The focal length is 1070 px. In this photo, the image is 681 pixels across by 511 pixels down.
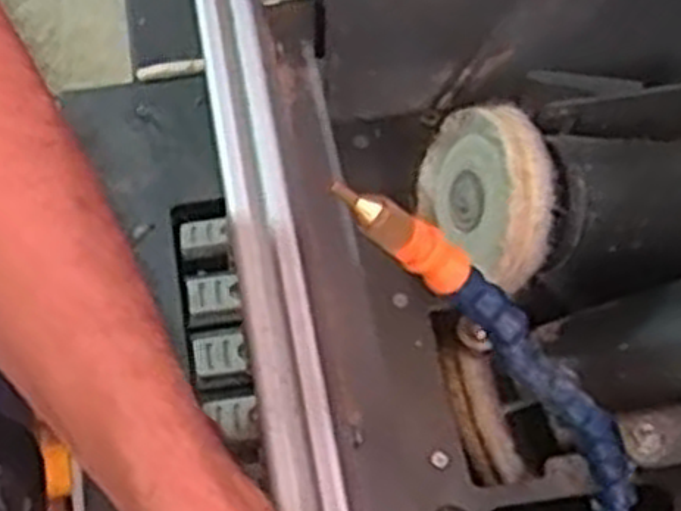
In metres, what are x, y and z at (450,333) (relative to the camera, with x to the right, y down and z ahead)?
(0.062, 0.044, 0.618)

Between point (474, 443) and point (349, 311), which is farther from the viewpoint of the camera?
point (474, 443)

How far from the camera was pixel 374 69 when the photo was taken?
22.86 inches

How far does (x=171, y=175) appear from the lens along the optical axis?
2.231ft

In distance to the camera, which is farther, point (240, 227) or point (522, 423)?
point (522, 423)

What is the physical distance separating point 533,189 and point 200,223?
0.215 metres

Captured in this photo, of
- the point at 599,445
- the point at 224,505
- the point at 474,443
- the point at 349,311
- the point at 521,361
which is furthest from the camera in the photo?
the point at 474,443

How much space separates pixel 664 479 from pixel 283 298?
0.240m

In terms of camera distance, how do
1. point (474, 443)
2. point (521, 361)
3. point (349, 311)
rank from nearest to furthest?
point (521, 361)
point (349, 311)
point (474, 443)

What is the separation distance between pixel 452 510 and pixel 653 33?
0.274 metres

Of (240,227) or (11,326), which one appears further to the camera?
(240,227)

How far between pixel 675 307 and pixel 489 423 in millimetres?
116

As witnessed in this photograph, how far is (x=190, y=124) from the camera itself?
68.4 centimetres

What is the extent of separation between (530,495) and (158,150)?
0.310 m

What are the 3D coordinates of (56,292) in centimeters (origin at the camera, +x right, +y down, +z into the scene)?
(-9.1, 1.2, 33.9)

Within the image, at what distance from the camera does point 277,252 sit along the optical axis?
0.484m

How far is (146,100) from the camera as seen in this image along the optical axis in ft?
2.298

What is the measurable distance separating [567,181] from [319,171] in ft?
0.411

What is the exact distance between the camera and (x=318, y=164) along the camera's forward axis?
21.54 inches

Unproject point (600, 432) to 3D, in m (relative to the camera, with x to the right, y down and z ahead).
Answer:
(0.103, 0.070, 0.440)

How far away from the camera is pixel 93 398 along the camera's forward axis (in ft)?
1.100

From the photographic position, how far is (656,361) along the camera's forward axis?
57.9 centimetres

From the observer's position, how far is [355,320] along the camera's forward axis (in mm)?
493
